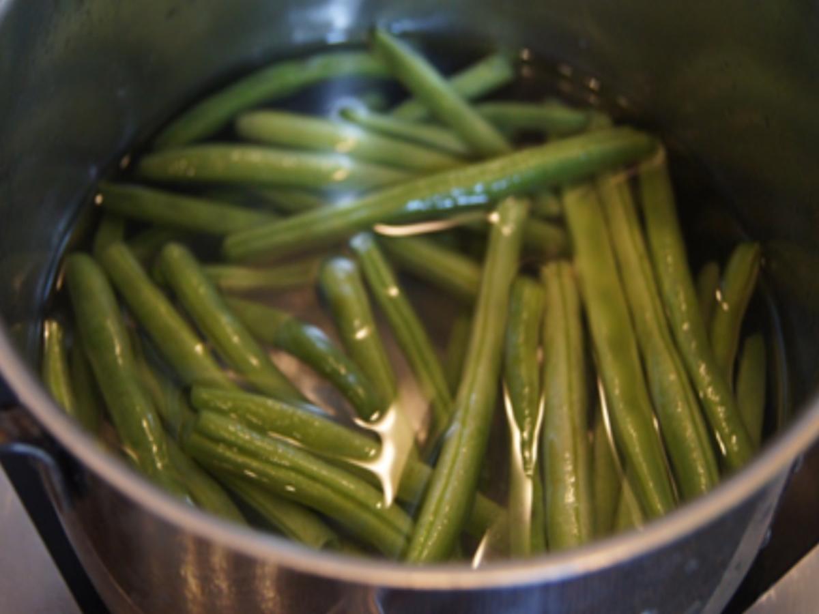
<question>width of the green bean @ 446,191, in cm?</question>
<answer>roughly 0.9 centimeters</answer>
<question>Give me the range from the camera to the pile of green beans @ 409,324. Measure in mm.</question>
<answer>320 millimeters from the camera.</answer>
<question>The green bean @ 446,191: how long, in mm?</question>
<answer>Somewhere around 102 millimeters.</answer>
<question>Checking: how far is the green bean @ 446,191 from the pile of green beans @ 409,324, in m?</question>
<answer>My estimate is 0.034 meters.</answer>
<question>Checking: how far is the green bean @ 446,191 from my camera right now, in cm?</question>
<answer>Depth: 33.3 centimeters.</answer>
